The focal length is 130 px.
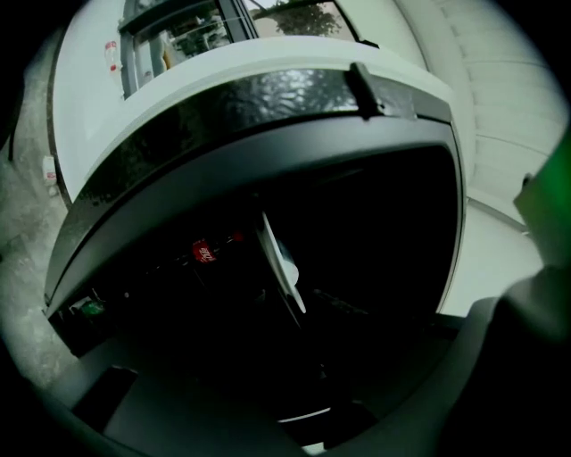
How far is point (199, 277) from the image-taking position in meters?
0.271

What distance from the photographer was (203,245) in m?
0.205

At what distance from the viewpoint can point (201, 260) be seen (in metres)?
0.211

